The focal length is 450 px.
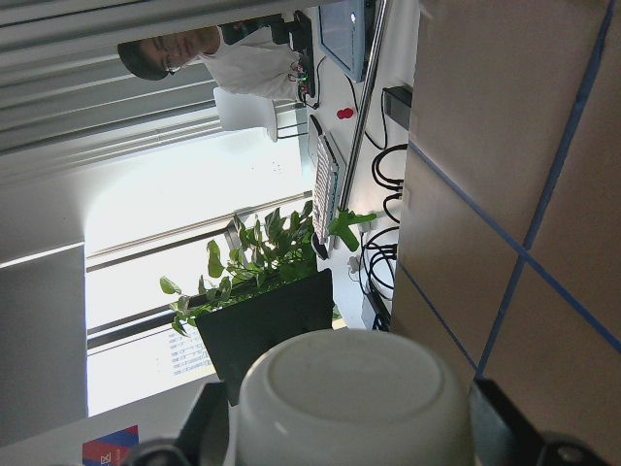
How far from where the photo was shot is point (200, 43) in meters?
1.421

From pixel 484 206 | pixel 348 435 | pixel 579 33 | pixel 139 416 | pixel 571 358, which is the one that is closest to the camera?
pixel 348 435

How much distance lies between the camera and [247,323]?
3.362ft

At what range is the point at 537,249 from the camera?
1.471 feet

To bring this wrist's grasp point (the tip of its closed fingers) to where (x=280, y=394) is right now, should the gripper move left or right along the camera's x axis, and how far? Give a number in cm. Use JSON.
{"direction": "left", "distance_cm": 2.1}

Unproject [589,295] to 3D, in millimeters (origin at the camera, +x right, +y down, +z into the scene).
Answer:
(248, 56, 402)

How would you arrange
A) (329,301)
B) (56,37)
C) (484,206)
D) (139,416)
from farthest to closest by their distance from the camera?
(139,416) → (329,301) → (484,206) → (56,37)

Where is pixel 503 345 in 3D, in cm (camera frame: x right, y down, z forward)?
(23.5, 13.8, 55.6)

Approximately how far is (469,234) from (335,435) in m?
0.484

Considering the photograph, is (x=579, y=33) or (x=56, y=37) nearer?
(x=579, y=33)

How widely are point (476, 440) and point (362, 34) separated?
2.488 ft

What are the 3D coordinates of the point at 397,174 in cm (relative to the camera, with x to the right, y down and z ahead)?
(15.6, -10.8, 83.2)

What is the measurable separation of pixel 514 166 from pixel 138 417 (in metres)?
2.615

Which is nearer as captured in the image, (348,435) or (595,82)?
(348,435)

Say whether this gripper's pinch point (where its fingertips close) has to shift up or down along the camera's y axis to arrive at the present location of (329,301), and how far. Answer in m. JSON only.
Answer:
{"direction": "down", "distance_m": 0.108}

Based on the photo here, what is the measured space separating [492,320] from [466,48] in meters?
0.323

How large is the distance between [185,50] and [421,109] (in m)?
1.059

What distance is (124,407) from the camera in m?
2.562

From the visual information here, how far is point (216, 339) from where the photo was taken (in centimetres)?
101.5

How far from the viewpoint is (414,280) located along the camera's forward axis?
75.0 centimetres

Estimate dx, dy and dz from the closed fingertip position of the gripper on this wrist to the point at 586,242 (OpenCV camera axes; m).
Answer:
(0.224, -0.050, 0.227)

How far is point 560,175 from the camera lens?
0.393 m

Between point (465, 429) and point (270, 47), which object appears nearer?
point (465, 429)

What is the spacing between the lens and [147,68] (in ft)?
4.455

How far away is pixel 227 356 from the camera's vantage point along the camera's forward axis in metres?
1.083

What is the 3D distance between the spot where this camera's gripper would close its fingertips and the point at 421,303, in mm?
617

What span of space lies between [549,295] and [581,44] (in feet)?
0.778
